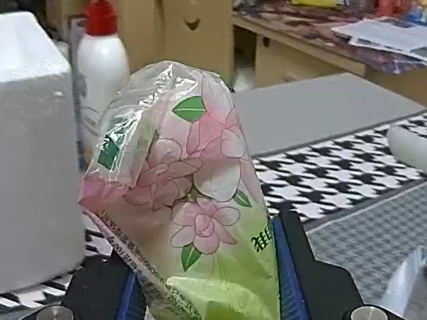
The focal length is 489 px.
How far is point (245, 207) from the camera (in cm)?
10.5
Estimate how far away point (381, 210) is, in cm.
43.6
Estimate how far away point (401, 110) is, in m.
0.669
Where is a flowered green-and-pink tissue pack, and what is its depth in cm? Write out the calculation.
Position in the image: (198, 213)
Opposite edges: (113, 244), (263, 198)
Span in pixels = sqrt((263 - 113)^2 + (244 - 198)^2) = 157 px
Physical span ≈ 3.4 cm
Distance from the camera = focal length * physical span / span in pixels = 489 * 3.4 / 157 = 10.6 cm
